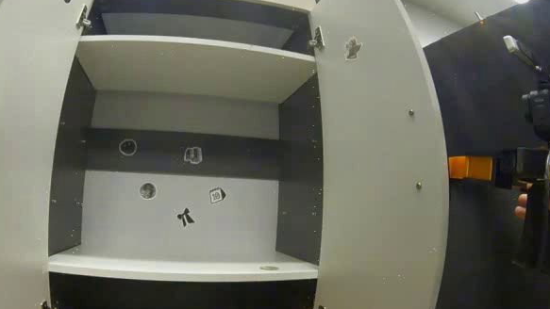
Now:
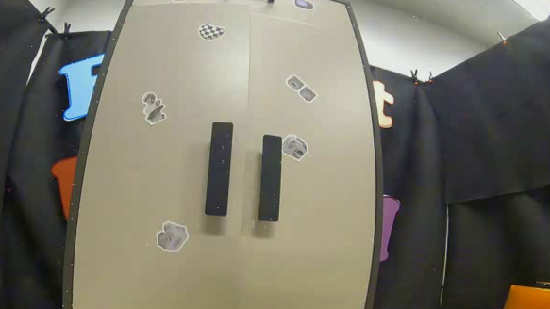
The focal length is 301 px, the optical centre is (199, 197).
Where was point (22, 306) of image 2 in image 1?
out of view
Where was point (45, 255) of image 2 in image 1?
hidden
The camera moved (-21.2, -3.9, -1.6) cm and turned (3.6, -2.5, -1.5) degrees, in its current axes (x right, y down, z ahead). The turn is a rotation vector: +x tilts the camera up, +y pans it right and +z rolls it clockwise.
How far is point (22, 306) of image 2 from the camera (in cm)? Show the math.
In image 1: out of view, so can't triangulate
Estimated depth ≈ 59.6 cm
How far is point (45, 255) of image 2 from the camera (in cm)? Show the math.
In image 1: hidden, so can't triangulate
Estimated depth ≈ 59.8 cm
